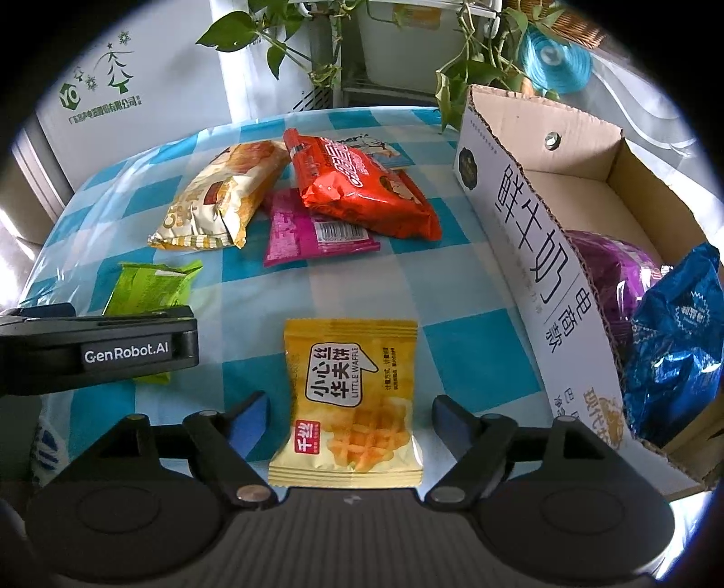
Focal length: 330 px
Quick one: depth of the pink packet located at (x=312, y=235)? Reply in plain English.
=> 205 millimeters.
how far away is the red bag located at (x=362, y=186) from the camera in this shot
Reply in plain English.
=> The camera is 191 millimeters from the red bag located at (x=362, y=186).
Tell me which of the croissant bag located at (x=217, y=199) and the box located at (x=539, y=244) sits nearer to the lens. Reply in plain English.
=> The box is the nearer one.
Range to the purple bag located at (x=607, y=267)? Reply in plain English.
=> It's roughly 136 millimeters from the lens.
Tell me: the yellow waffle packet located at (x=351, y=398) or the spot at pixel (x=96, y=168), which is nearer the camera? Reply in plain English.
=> The yellow waffle packet located at (x=351, y=398) is closer.
